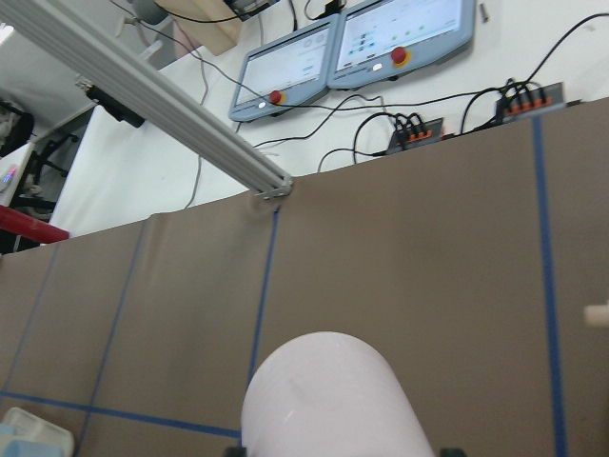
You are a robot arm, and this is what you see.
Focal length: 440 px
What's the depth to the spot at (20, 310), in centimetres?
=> 119.3 centimetres.
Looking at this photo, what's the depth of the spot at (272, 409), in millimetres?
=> 147 millimetres.
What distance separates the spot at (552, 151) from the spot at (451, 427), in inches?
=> 13.0 inches.
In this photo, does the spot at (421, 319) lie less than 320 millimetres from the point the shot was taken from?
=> No.
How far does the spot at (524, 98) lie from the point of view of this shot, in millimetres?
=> 629 millimetres.
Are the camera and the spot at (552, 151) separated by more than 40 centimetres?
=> Yes.
